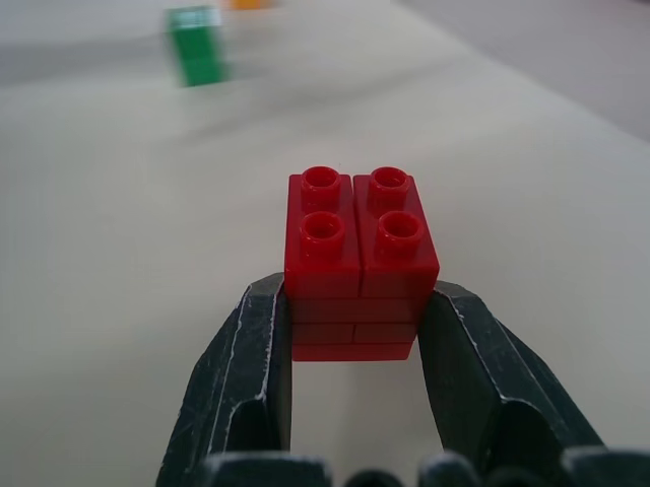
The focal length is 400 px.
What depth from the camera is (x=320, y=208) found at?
0.09 m

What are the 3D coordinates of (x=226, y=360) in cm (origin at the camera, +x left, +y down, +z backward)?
(1.5, 1.9, -6.3)

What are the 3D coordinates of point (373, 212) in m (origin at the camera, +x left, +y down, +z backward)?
(-0.012, -0.007, -0.088)

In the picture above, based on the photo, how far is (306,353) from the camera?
0.10 meters

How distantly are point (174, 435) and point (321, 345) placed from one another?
0.04 meters

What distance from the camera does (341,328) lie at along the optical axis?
0.296 feet

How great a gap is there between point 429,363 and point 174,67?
29.3cm

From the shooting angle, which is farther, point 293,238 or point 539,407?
point 293,238

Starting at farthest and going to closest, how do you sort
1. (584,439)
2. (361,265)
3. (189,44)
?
1. (189,44)
2. (361,265)
3. (584,439)

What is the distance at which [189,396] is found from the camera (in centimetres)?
6.0

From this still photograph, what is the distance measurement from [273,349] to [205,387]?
1.2cm

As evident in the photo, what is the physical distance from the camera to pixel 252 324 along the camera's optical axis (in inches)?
2.75

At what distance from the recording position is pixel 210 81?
0.904 ft

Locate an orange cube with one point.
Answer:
[247,5]

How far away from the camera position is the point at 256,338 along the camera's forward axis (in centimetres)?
6.6

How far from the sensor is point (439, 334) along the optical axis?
8.0 cm

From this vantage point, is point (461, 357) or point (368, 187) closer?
point (461, 357)

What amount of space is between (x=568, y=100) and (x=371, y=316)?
0.24 meters

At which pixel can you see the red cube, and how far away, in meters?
(354, 266), 0.078 meters
